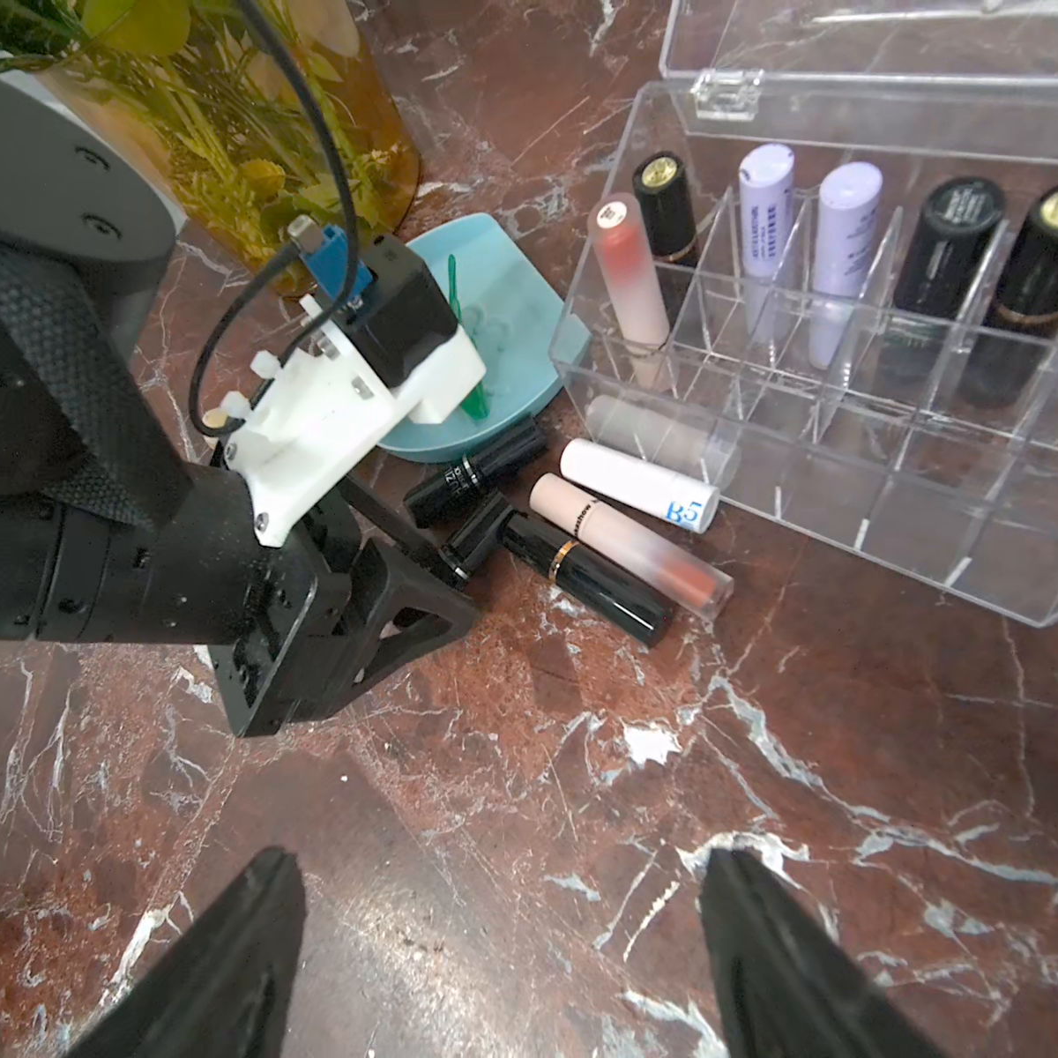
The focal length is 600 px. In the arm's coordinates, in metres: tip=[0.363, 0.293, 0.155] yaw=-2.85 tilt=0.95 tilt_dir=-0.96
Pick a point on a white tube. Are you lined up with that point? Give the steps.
White tube: pixel (656, 490)
Where the gripper would land, going straight down: (661, 841)
Offset right in the picture: about 0.014 m
Offset up in the picture: about 0.123 m
Picture right, in the arm's axes = (cos(yaw), sin(yaw)) = (cos(-2.85), sin(-2.85)) = (-0.958, -0.287)
Picture up, in the arm's axes = (-sin(yaw), cos(yaw)) = (0.287, -0.958)
Move = offset right * picture right + offset up * picture up = 0.014 * (-0.958, -0.287) + 0.123 * (0.287, -0.958) = (0.022, -0.122) m
New position = tip + move = (0.363, 0.293) + (0.022, -0.122) = (0.385, 0.171) m
Length of the move = sqrt(0.022^2 + (-0.122)^2) = 0.124 m
Lined up (within 0.02 m)? 0.124 >= 0.02, so no
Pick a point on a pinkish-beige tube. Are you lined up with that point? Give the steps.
Pinkish-beige tube: pixel (580, 512)
Where the gripper would land, going straight down: (661, 841)
Offset right in the picture: about -0.019 m
Offset up in the picture: about 0.118 m
Picture right, in the arm's axes = (cos(yaw), sin(yaw)) = (cos(-2.85), sin(-2.85)) = (-0.958, -0.287)
Picture up, in the arm's axes = (-sin(yaw), cos(yaw)) = (0.287, -0.958)
Move = offset right * picture right + offset up * picture up = -0.019 * (-0.958, -0.287) + 0.118 * (0.287, -0.958) = (0.052, -0.108) m
New position = tip + move = (0.363, 0.293) + (0.052, -0.108) = (0.415, 0.185) m
Length of the move = sqrt(0.052^2 + (-0.108)^2) = 0.120 m
Lined up (within 0.02 m)? 0.120 >= 0.02, so no
